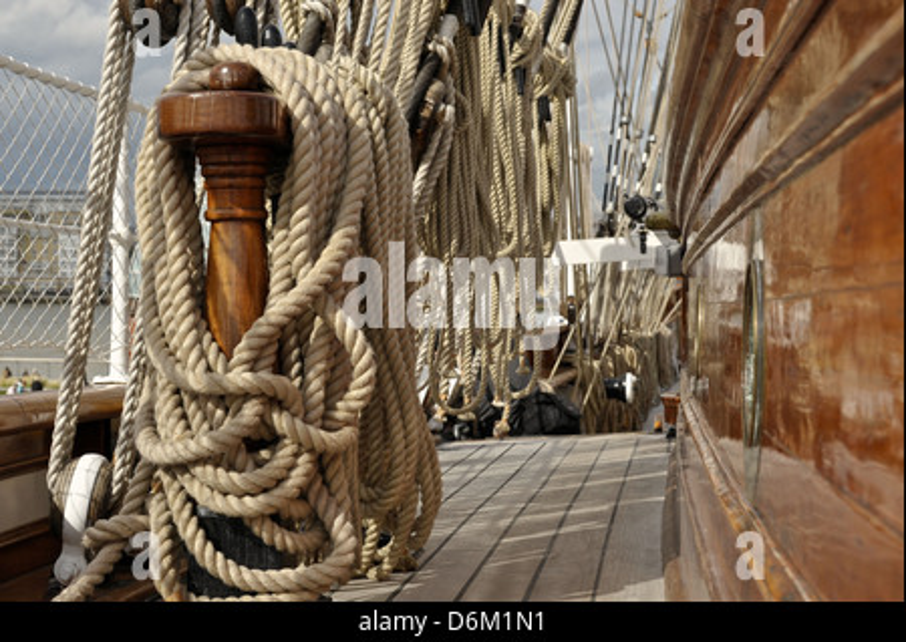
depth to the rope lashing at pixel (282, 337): 1.96m.
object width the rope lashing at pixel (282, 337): 0.35m.
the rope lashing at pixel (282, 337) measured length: 0.75m.
